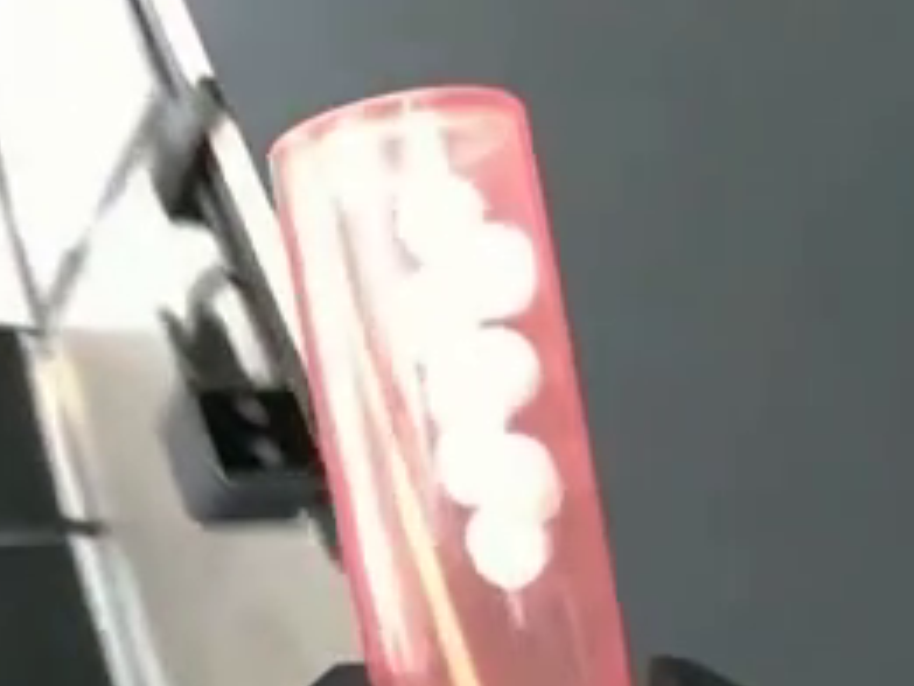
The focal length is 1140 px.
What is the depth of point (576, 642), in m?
0.098
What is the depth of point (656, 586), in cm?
29.2
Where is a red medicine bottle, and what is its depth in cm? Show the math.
Pixel: (449, 474)
Endpoints: (337, 509), (593, 468)
Apparent size = sqrt((593 - 337)^2 + (509 - 468)^2) = 259 px
Real size: about 2.3 cm
Distance = focal length * real size / apparent size = 1140 * 2.3 / 259 = 10.1 cm
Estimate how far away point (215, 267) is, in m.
0.451
